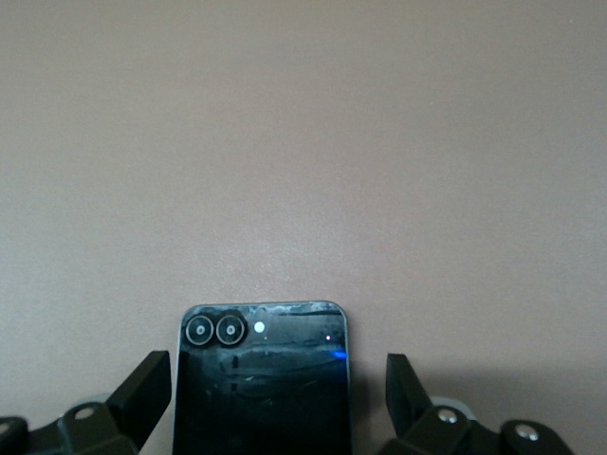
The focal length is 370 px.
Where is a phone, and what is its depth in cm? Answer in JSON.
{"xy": [264, 372], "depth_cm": 14.6}
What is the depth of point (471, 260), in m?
0.16
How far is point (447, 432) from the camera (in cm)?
9.8
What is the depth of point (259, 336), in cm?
15.0
